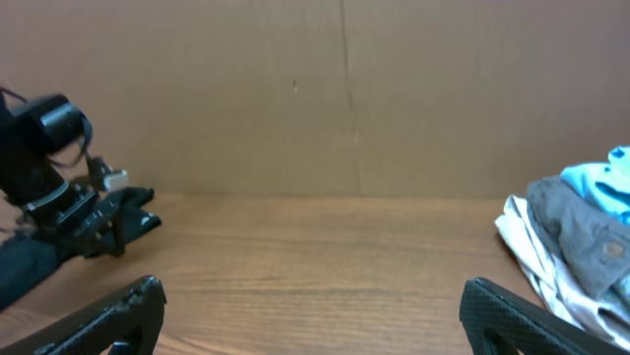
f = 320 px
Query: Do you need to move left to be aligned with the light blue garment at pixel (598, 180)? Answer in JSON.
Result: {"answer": false}
